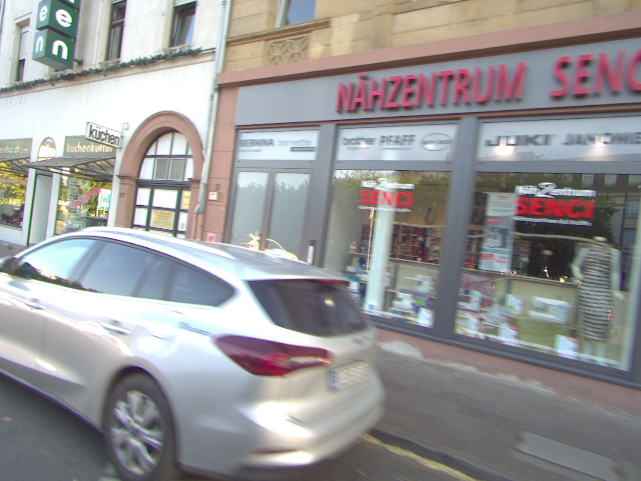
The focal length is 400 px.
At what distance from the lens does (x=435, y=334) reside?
19.0ft

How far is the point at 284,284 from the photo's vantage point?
7.91 ft

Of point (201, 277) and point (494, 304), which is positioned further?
point (494, 304)

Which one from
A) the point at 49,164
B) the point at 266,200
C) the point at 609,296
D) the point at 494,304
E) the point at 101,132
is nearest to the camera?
the point at 609,296

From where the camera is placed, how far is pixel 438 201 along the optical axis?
30.7ft

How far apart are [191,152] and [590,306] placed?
823 cm

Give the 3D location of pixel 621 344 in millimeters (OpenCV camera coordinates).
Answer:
(4408, 1464, 5696)

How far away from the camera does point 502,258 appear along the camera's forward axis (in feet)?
20.1

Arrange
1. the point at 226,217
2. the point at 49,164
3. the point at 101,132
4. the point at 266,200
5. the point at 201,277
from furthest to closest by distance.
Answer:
the point at 49,164 → the point at 101,132 → the point at 226,217 → the point at 266,200 → the point at 201,277

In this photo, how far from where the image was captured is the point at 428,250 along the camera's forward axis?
9.03 metres

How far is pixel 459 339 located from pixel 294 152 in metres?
4.26

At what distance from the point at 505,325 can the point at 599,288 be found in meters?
1.28

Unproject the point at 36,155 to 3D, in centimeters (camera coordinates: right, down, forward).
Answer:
(-905, -261, 1280)

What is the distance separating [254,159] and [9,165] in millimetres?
12022

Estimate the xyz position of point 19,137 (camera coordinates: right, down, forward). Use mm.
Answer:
(-10056, -3301, 13464)

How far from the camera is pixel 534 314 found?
5.52m

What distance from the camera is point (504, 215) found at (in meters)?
6.17

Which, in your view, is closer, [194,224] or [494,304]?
[494,304]

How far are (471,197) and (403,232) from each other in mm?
3711

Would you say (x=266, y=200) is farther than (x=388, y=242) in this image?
Yes

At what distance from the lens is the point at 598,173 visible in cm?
498

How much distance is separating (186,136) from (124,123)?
252cm

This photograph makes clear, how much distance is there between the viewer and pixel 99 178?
10789mm
